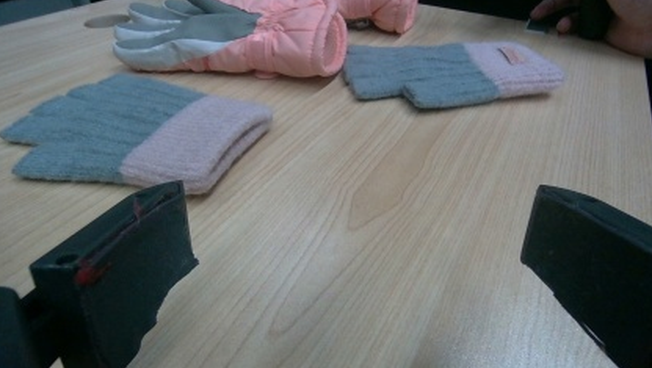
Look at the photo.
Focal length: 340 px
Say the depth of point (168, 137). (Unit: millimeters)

Close to 189 millimeters.

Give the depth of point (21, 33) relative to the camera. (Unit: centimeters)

Point (21, 33) sits about 36 centimeters away.

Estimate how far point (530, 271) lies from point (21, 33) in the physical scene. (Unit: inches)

That's roughly 20 inches.

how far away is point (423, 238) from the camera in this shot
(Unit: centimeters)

Around 16 centimeters.

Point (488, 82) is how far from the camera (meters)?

0.25 meters or so.

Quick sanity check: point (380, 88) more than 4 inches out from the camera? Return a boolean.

True

